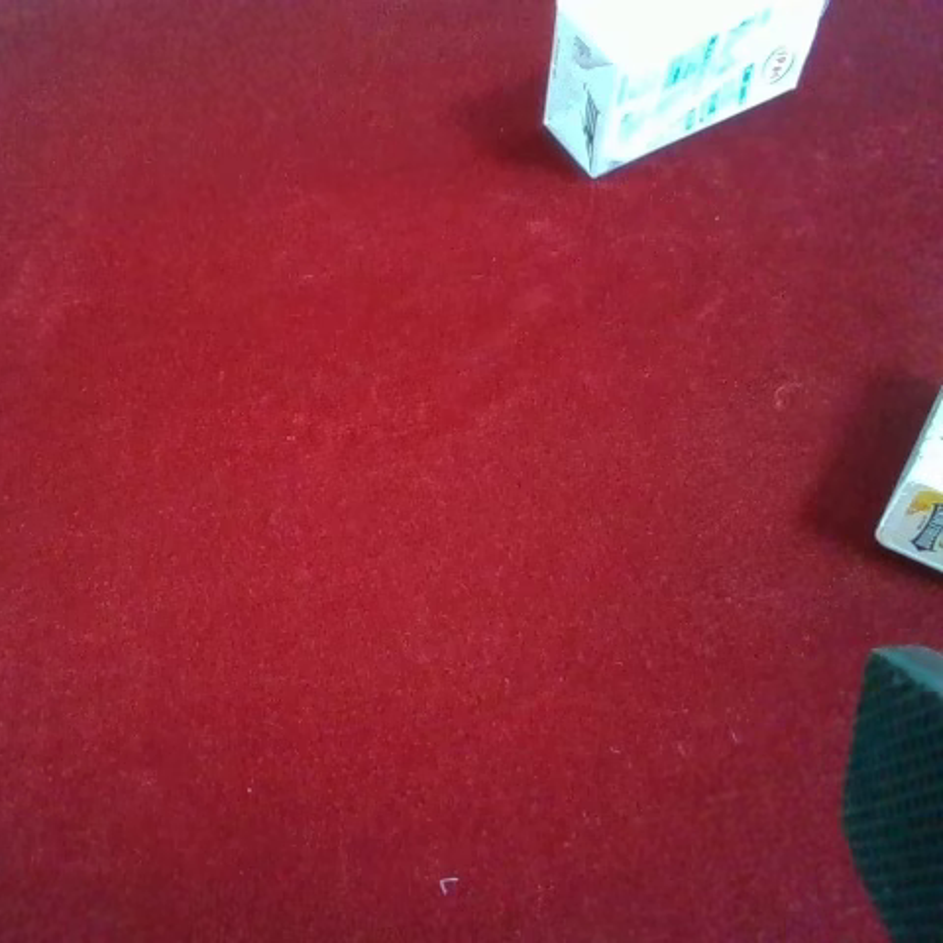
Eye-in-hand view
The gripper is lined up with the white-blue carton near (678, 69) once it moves 5.7 inches right and 1.1 inches up.
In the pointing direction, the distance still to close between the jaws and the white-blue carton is 16.1 inches.
